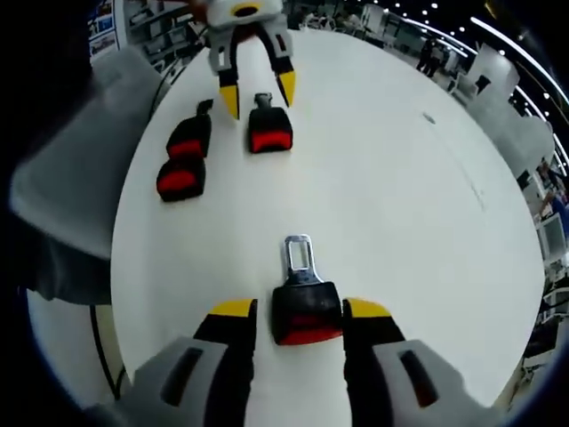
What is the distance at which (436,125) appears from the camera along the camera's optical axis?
31.2cm

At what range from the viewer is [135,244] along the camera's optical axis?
0.498 feet

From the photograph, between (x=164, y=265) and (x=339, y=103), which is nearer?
(x=164, y=265)

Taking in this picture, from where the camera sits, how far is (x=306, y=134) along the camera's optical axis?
0.763ft

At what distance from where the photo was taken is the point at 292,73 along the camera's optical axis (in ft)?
0.563

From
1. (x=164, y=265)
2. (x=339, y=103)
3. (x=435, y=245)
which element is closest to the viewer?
(x=164, y=265)

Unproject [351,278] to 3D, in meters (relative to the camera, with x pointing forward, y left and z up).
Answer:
(0.157, -0.055, -0.054)

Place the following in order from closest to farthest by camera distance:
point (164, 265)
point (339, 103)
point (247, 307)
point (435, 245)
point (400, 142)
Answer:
point (247, 307) < point (164, 265) < point (435, 245) < point (400, 142) < point (339, 103)

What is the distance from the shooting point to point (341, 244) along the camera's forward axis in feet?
0.559

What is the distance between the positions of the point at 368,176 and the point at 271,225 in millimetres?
130

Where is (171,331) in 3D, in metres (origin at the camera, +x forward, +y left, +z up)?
(0.122, 0.108, -0.102)

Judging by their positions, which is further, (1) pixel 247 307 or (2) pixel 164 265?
(2) pixel 164 265

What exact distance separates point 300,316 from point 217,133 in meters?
0.238

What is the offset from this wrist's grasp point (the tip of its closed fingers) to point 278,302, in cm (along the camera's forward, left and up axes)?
(-0.1, 1.2, 0.2)

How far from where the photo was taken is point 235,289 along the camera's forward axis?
0.146 meters

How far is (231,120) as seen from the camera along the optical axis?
0.789 ft

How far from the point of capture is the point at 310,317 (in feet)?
0.372

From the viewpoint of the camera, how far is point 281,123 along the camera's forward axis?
19.5cm

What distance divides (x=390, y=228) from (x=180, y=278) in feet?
0.708

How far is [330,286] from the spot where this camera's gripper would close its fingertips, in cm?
2.8

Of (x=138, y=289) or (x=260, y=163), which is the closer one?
(x=138, y=289)

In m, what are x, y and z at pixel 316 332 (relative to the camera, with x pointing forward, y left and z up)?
(0.112, -0.018, -0.079)

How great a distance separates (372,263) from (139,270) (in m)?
0.234

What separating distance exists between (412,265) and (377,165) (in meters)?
0.132

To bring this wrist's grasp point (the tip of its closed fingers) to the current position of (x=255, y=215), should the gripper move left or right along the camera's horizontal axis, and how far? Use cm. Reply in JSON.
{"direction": "left", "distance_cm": 3.7}

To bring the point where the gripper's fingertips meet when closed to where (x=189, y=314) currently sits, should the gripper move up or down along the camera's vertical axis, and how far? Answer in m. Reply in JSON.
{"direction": "down", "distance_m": 0.022}

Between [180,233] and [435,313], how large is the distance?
282mm
